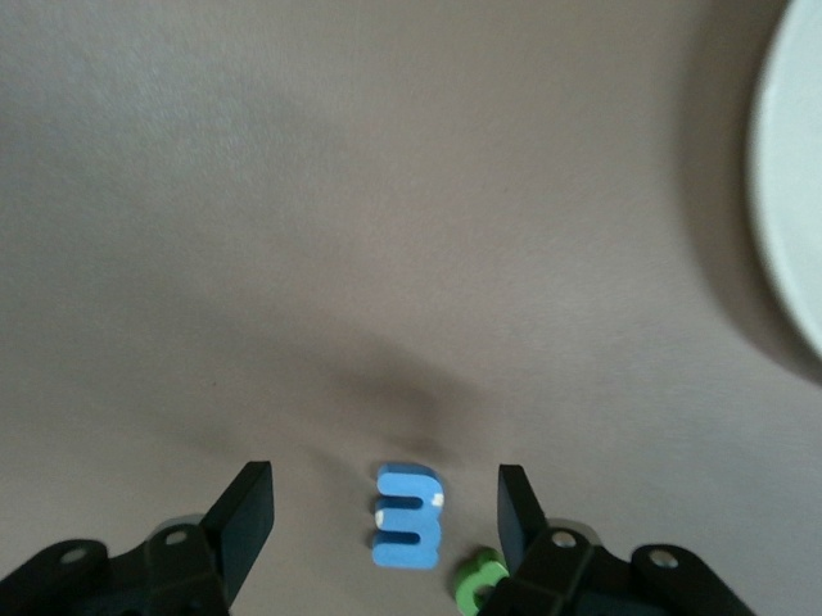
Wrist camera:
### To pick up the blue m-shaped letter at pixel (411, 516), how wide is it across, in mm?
23 millimeters.

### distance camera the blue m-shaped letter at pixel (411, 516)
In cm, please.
17.6 centimeters.

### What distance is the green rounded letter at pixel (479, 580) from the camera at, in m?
0.181 meters.

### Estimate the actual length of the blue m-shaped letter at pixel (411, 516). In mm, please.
39 millimeters.

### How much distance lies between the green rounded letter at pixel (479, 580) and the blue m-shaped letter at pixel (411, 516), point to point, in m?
0.036 meters.

